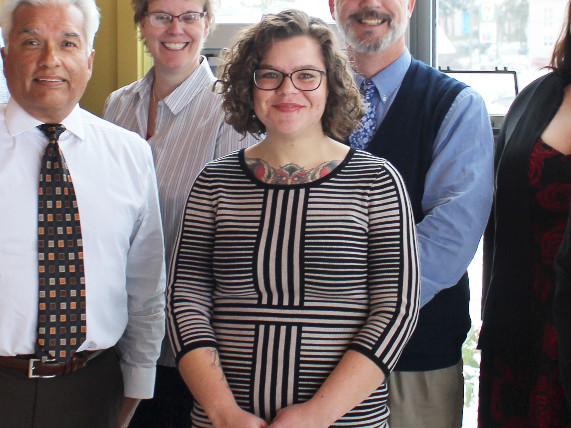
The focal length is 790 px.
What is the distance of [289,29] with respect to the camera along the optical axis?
5.58 ft

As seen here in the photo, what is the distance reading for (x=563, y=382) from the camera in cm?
174

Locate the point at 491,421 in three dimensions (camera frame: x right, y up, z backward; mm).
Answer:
(526, -531, -2080)

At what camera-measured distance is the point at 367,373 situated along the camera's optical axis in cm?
160

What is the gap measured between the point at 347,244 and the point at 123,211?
0.56 m

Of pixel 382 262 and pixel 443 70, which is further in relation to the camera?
pixel 443 70

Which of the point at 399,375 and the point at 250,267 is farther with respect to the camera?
the point at 399,375

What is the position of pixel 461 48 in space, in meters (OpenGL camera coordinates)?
(0.63, 0.59, -2.83)

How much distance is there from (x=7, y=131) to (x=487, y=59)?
68.0 inches

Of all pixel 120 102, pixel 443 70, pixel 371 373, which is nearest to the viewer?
pixel 371 373

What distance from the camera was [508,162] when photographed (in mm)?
2024

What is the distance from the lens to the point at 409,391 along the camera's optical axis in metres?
2.01

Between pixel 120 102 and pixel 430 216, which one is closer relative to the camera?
pixel 430 216

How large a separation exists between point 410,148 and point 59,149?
851 mm

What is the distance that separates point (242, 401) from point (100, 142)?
2.27 feet

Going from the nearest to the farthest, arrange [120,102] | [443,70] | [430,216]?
[430,216]
[120,102]
[443,70]

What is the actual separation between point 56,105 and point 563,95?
128 cm

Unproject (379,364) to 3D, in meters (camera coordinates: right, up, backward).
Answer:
(0.19, -0.30, -1.60)

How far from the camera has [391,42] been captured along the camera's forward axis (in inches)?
81.0

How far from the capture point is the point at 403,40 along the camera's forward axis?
2114 millimetres

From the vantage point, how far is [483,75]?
9.18 feet

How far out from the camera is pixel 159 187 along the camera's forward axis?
85.6 inches

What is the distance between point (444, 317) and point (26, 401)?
101 cm
